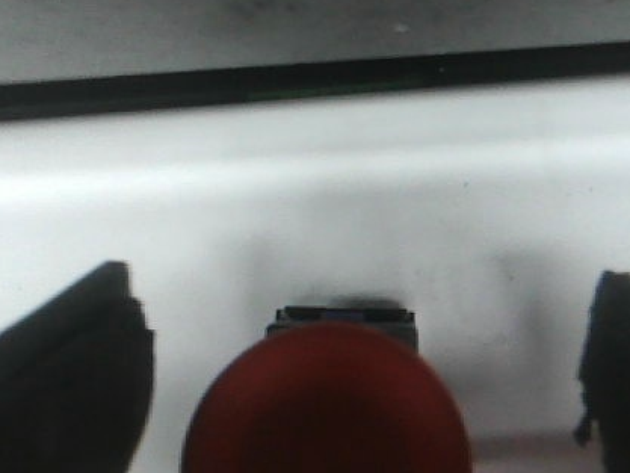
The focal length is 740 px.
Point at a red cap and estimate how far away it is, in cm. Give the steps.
Pixel: (327, 448)
Endpoints: (191, 424), (463, 424)
Size in pixels = 463 - 191 = 272 px
Physical size ≈ 3.7 cm
Distance from the camera = focal length * physical size / size in pixels = 740 * 3.7 / 272 = 10.1 cm
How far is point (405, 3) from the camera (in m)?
0.102
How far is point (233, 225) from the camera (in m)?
0.175
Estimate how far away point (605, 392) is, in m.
0.108
